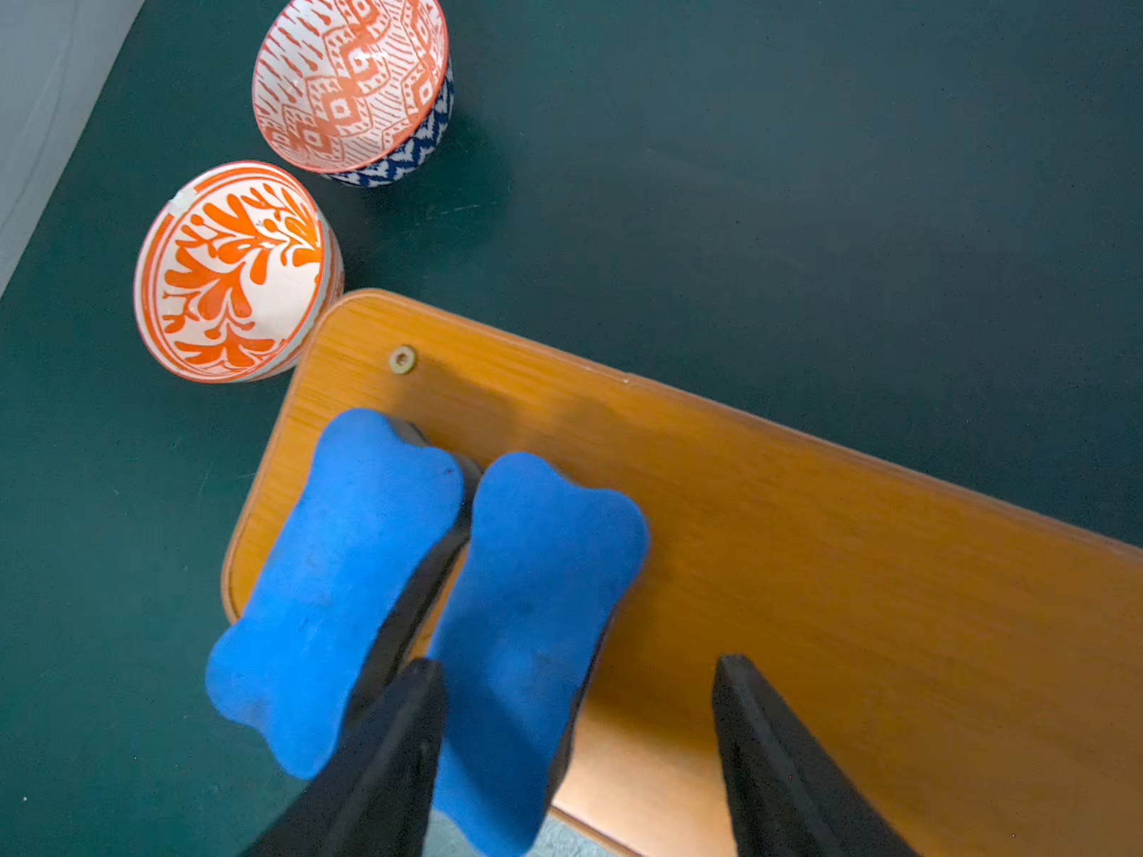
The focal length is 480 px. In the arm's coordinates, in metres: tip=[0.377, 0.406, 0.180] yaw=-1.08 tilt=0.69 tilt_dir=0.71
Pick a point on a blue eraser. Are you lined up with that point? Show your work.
Blue eraser: at (560, 540)
Spot straight below the gripper: (587, 698)
Gap right in the picture ≈ -0.005 m
Gap up in the picture ≈ 0.029 m
Picture right, in the arm's axes = (cos(yaw), sin(yaw)) = (cos(-1.08), sin(-1.08)) = (0.471, -0.882)
Picture up, in the arm's axes = (-sin(yaw), cos(yaw)) = (0.882, 0.471)
Move = gap right × picture right + gap up × picture up = -0.005 × (0.471, -0.882) + 0.029 × (0.882, 0.471) = (0.023, 0.018) m
New position = tip + move = (0.377, 0.406) + (0.023, 0.018) = (0.400, 0.424) m
Length of the move = √(0.023² + 0.018²) = 0.029 m
Lined up (within 0.02 m)? 0.029 ≥ 0.02, so no
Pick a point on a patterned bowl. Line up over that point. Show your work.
Patterned bowl: at (241, 263)
Spot straight below the gripper: (587, 698)
Gap right in the picture ≈ -0.228 m
Gap up in the picture ≈ 0.176 m
Picture right, in the arm's axes = (cos(yaw), sin(yaw)) = (cos(-1.08), sin(-1.08)) = (0.471, -0.882)
Picture up, in the arm's axes = (-sin(yaw), cos(yaw)) = (0.882, 0.471)
Move = gap right × picture right + gap up × picture up = -0.228 × (0.471, -0.882) + 0.176 × (0.882, 0.471) = (0.048, 0.284) m
New position = tip + move = (0.377, 0.406) + (0.048, 0.284) = (0.425, 0.690) m
Length of the move = √(0.048² + 0.284²) = 0.288 m
Lined up to begin with (within 0.02 m)? 0.288 ≥ 0.02, so no
